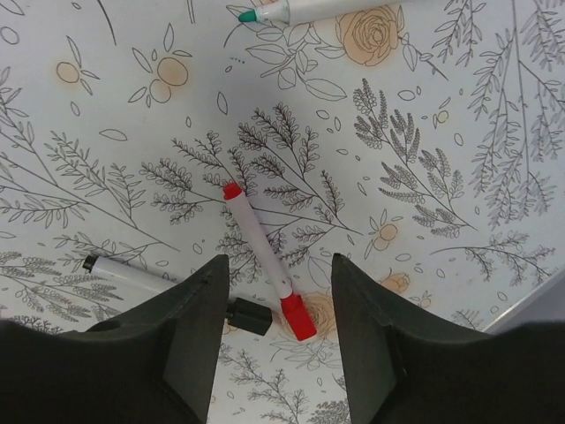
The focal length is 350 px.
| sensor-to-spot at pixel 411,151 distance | 17.9 centimetres |
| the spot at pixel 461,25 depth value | 15.6 centimetres |
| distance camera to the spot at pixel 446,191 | 19.2 centimetres |
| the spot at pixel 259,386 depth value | 23.6 centimetres |
